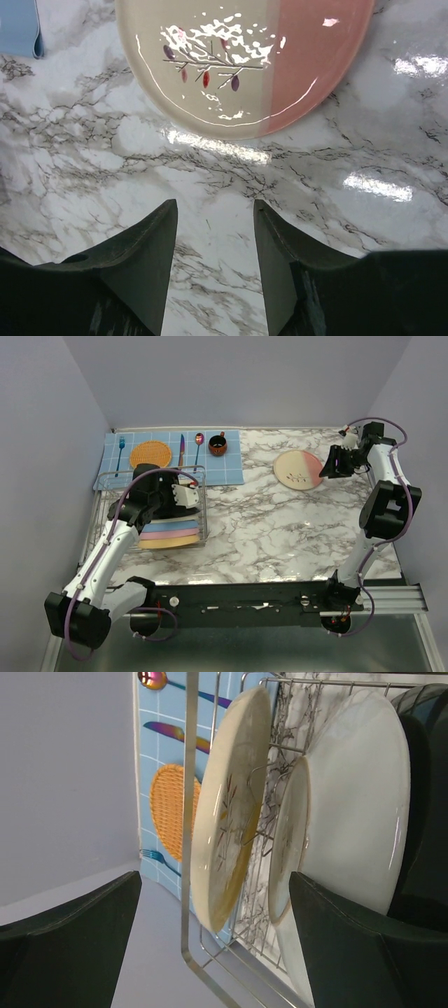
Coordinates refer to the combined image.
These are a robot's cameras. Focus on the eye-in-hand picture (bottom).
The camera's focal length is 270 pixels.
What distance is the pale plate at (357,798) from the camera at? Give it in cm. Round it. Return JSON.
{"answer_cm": 13}
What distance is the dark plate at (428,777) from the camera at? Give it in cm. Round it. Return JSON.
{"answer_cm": 11}
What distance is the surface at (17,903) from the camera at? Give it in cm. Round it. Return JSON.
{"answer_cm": 55}
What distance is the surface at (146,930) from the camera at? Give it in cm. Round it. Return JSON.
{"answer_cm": 54}
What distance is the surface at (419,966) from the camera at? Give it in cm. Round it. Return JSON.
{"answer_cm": 5}
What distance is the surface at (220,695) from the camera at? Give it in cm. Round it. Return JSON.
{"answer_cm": 37}
